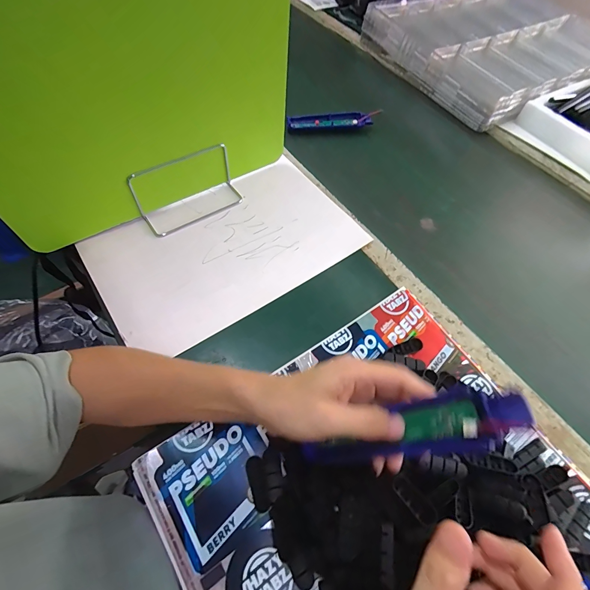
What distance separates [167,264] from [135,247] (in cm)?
5.8

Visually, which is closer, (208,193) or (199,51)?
(199,51)

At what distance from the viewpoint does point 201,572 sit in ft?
0.925

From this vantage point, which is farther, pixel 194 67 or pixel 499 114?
pixel 499 114

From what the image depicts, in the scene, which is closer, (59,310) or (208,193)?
(208,193)

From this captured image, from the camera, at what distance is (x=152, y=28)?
206 millimetres

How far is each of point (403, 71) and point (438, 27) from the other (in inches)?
9.40

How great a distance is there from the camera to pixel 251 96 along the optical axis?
0.479 m

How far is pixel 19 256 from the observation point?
132.0cm

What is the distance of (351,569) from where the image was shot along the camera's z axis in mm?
266

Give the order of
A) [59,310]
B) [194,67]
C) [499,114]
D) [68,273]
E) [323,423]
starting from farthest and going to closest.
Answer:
[59,310] → [499,114] → [68,273] → [194,67] → [323,423]

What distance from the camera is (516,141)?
68.0cm

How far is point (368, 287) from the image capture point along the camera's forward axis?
1.581 feet

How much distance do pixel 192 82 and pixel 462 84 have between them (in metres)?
0.592

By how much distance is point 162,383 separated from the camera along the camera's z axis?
0.304m

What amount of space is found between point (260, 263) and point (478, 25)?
3.504 ft

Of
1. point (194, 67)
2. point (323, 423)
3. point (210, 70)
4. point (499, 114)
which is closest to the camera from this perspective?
point (323, 423)

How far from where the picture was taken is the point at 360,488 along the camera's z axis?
11.71 inches

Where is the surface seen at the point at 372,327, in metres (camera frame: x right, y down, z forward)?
(0.099, 0.042, 0.420)

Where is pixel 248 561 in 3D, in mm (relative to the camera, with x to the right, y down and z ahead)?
(-42, 236, 289)

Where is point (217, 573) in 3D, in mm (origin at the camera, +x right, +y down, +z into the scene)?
(-67, 241, 283)

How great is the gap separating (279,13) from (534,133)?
588 millimetres

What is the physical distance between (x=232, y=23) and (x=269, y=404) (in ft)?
1.161
